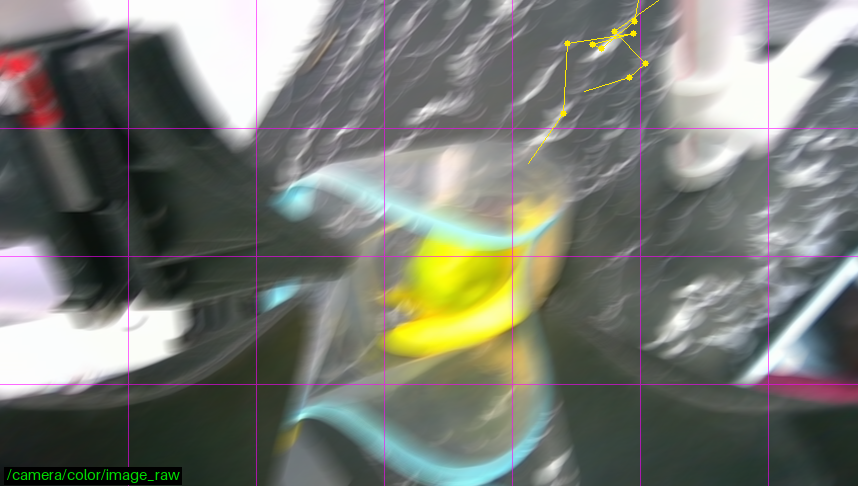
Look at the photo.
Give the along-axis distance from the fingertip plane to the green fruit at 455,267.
11.1 cm
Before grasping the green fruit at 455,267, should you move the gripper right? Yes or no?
yes
